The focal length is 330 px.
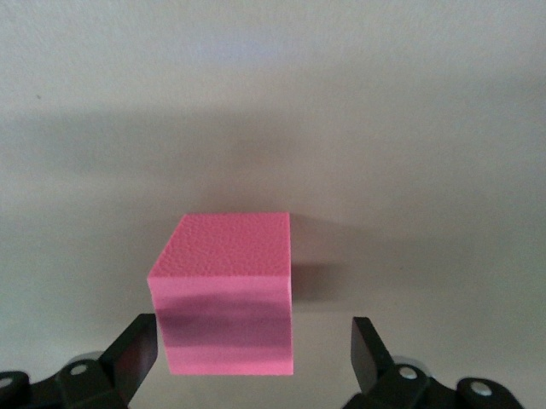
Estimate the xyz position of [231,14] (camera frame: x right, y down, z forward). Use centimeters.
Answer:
(-1.9, -8.2, 13.9)

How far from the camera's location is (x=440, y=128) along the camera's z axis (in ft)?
0.520

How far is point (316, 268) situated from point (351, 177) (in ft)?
0.192

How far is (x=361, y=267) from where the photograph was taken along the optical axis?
0.193 meters

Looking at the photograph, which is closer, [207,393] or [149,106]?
[149,106]

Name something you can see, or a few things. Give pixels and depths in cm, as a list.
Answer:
- deep pink block (226, 294): 13.0 cm

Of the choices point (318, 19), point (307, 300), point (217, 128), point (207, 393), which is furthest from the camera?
point (207, 393)

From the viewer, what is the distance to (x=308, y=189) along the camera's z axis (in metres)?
0.172

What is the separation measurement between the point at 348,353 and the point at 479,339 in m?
0.087

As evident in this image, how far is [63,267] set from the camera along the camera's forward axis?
0.201 meters

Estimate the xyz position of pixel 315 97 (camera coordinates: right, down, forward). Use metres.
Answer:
(0.018, -0.051, 0.153)

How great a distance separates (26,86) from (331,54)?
0.471ft

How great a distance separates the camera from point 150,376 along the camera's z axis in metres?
0.241

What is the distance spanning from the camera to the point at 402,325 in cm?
21.3

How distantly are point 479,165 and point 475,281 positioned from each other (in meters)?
0.075

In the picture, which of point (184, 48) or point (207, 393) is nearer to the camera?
point (184, 48)

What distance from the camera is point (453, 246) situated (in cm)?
18.7

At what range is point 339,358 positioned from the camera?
227mm
